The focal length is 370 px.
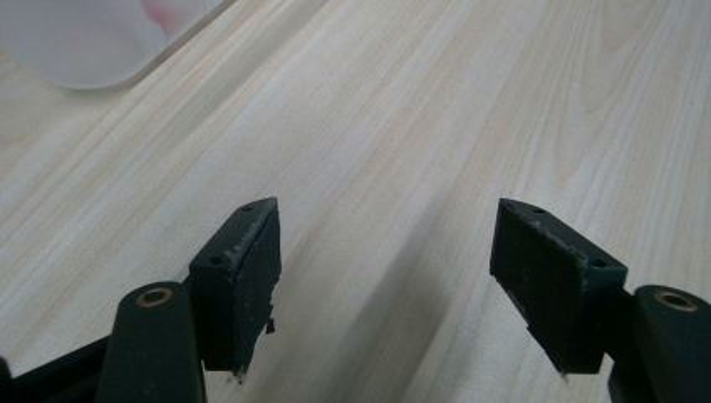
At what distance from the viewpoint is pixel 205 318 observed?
6.6 cm

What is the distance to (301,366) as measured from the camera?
0.357ft

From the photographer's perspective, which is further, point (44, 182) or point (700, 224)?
point (700, 224)

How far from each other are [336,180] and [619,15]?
17.5cm

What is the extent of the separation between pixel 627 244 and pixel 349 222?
0.350 feet

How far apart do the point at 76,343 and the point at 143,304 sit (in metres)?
0.07

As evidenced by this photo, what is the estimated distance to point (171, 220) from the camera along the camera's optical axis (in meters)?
0.12

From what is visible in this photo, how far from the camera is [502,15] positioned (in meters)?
0.17

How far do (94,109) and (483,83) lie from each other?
0.15m

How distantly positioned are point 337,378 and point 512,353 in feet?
0.19

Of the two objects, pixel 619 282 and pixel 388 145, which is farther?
pixel 388 145

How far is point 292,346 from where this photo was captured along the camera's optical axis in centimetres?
11.0

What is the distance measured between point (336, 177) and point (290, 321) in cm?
5.2

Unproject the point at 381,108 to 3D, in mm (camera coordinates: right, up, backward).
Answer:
(10, 38, -146)

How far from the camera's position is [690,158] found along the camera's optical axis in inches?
6.17

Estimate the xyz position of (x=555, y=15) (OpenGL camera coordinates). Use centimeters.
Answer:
(9.9, 9.2, -17.9)

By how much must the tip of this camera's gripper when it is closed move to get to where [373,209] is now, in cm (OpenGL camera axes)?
(-0.3, 0.5, -1.7)

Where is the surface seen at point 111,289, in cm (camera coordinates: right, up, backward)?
(-7.4, -2.7, -11.0)

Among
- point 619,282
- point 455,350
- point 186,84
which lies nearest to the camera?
point 619,282

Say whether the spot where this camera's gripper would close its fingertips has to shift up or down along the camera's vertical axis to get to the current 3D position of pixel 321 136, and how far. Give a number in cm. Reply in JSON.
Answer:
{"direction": "up", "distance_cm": 3.2}

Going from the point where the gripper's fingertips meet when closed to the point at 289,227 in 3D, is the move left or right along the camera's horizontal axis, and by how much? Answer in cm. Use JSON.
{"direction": "left", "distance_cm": 3.2}

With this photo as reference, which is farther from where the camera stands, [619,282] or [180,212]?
[180,212]

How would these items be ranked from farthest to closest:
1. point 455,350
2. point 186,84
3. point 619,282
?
point 186,84 > point 455,350 > point 619,282

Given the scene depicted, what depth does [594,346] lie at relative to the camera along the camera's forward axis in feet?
0.22

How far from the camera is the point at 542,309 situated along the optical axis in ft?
0.25

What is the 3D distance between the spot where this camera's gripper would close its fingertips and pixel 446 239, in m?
0.03

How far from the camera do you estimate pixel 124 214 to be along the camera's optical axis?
4.66 inches
